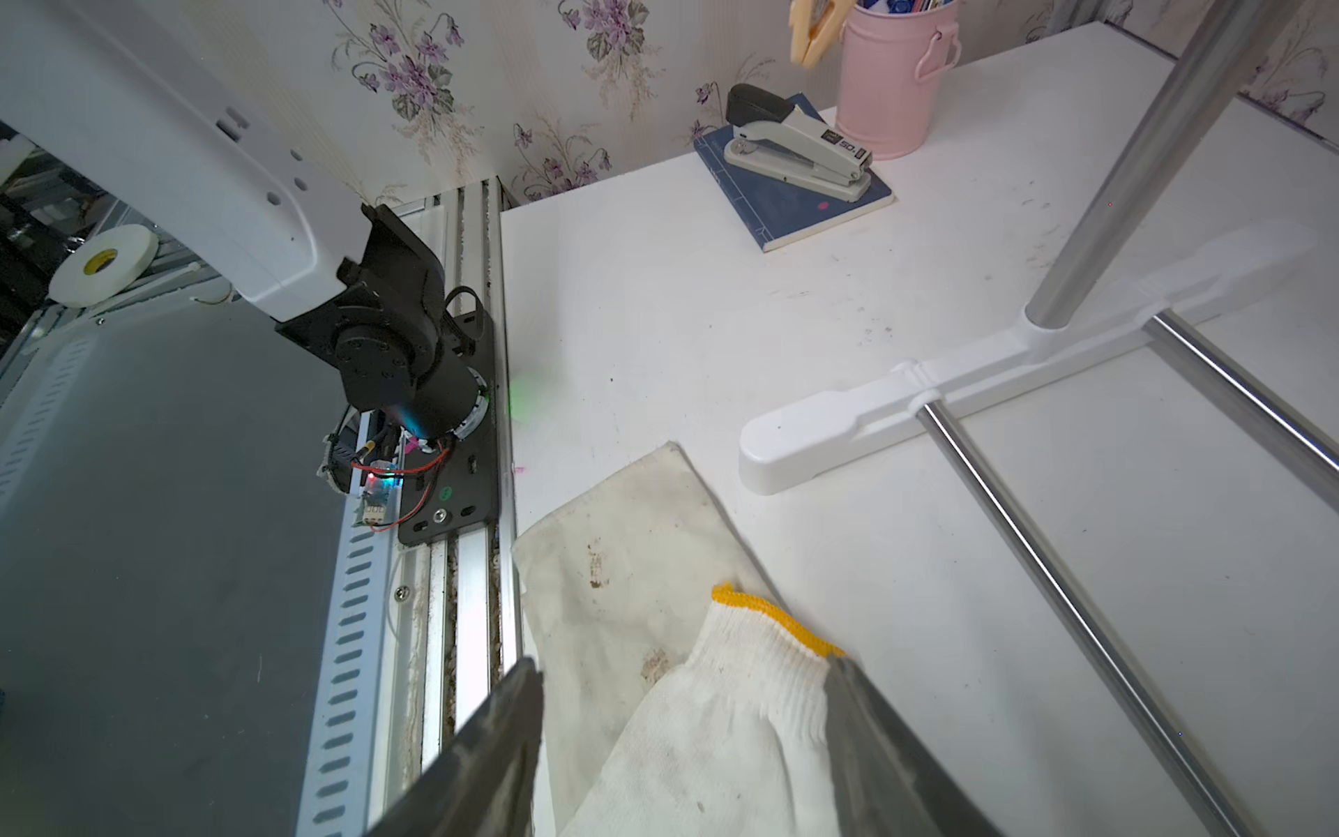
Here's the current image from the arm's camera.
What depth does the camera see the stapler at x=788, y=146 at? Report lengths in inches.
17.0 in
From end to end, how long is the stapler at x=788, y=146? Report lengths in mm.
142 mm
